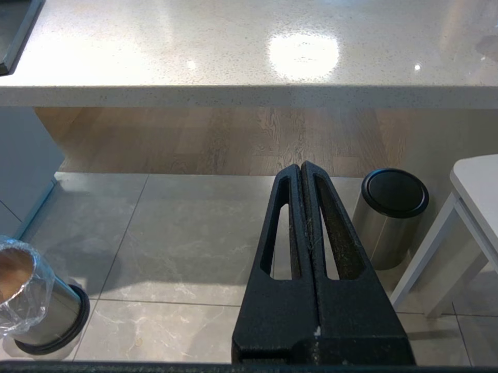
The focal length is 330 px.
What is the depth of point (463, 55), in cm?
51.7
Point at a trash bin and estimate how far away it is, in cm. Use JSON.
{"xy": [11, 299], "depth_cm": 83.2}
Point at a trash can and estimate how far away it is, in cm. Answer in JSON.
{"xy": [393, 198], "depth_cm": 101.2}
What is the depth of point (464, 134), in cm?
85.5
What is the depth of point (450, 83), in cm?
46.6
